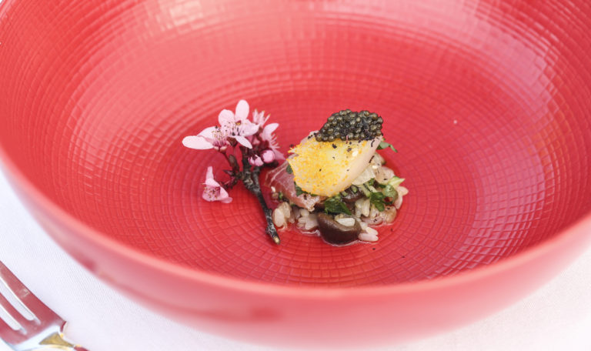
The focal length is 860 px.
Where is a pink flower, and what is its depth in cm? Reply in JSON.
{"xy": [238, 124], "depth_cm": 37.6}
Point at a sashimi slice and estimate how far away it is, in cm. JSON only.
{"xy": [289, 187], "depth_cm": 37.5}
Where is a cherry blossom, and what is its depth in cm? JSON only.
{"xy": [214, 188], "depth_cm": 37.9}
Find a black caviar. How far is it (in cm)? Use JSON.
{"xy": [351, 126], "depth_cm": 35.5}
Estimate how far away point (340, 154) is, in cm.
36.0
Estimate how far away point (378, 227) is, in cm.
37.4
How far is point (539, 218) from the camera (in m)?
0.353
